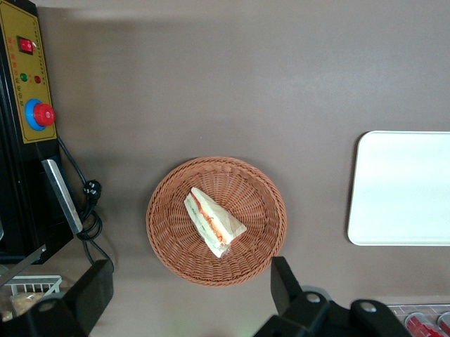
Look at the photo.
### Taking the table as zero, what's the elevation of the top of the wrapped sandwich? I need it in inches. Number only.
4.9

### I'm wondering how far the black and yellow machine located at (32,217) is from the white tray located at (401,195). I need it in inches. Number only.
29.7

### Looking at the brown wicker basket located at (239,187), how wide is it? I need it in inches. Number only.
11.4

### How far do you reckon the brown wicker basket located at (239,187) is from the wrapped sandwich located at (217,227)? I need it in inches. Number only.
4.4

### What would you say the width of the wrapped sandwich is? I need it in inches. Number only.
2.6

